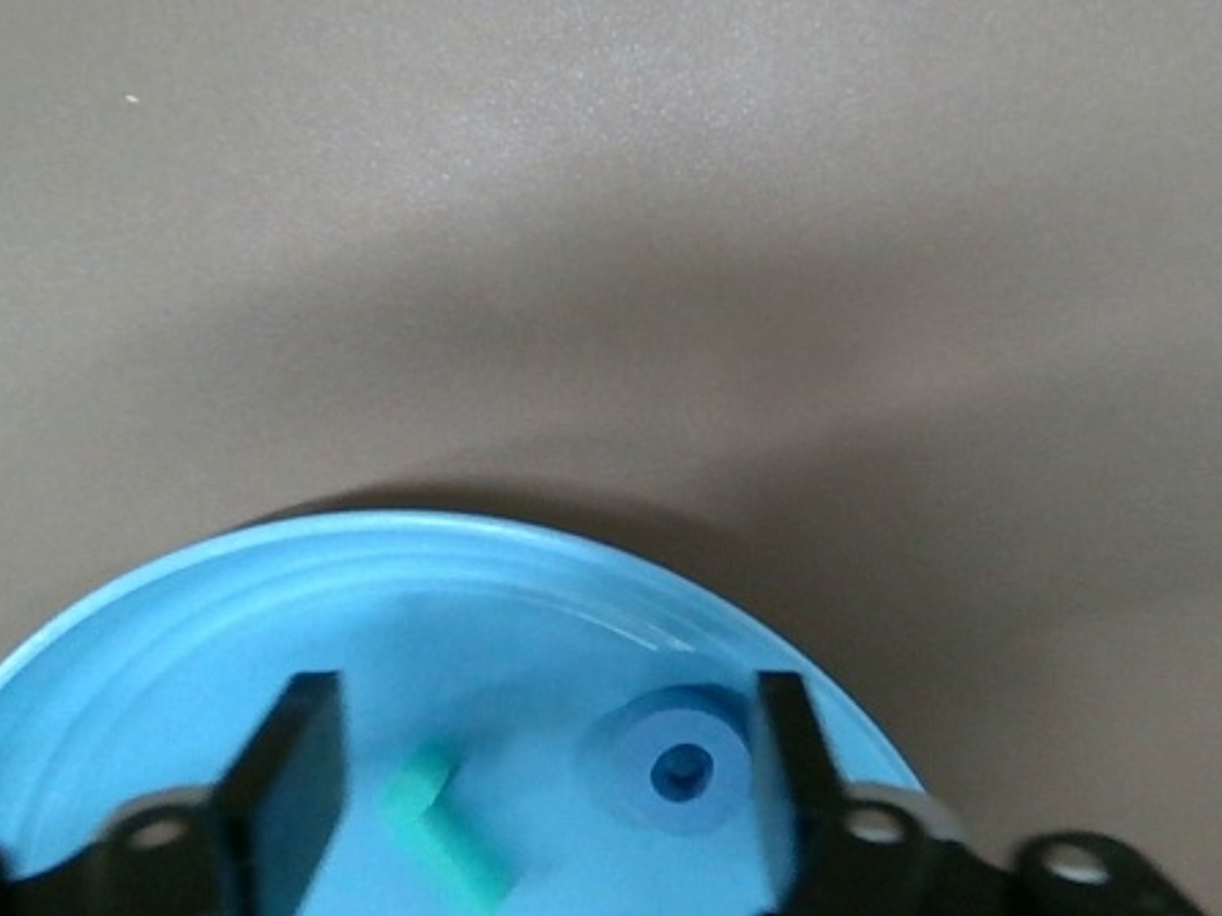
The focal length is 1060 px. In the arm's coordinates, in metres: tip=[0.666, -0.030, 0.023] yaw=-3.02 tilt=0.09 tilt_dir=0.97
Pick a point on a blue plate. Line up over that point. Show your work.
Blue plate: pixel (583, 682)
Going straight down, the gripper lands at: (560, 655)
Offset right in the picture ≈ 0.003 m
Offset up in the picture ≈ -0.005 m
Picture right, in the arm's axes = (cos(yaw), sin(yaw)) = (cos(-3.02), sin(-3.02)) = (-0.993, -0.121)
Picture up, in the arm's axes = (-sin(yaw), cos(yaw)) = (0.121, -0.993)
Move = offset right × picture right + offset up × picture up = 0.003 × (-0.993, -0.121) + (-0.005) × (0.121, -0.993) = (-0.004, 0.005) m
New position = tip + move = (0.666, -0.030) + (-0.004, 0.005) = (0.662, -0.025) m
Distance to move = √((-0.004)² + 0.005²) = 0.006 m
Already lined up (within 0.02 m)? 0.006 < 0.02, so yes
